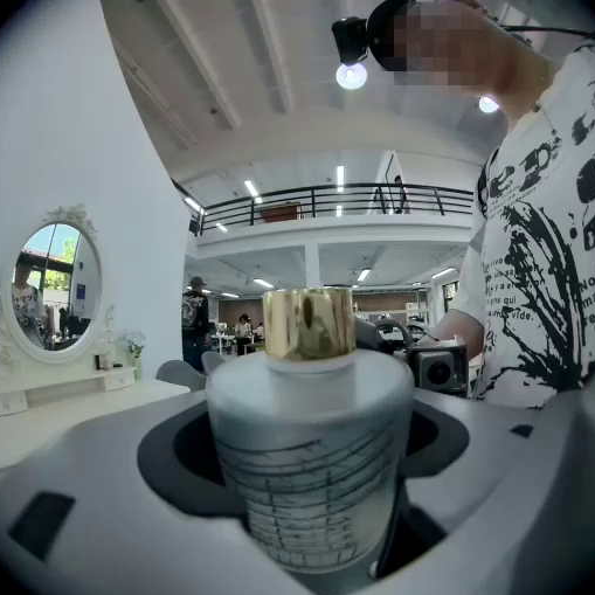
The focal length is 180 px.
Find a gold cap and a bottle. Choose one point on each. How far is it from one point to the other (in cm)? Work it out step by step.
Gold cap: pixel (308, 323), depth ≈ 6.9 cm
Bottle: pixel (311, 416), depth ≈ 5.2 cm
Difference in the image plane ≈ 3.0 cm
Depth difference = 6.9 − 5.2 = 1.7 cm
Total distance = √(difference in the image plane² + depth difference²) = √(3.0² + 1.7²) = 3.4 cm
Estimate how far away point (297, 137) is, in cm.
318.2
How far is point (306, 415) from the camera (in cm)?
5.3
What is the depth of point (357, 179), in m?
4.468
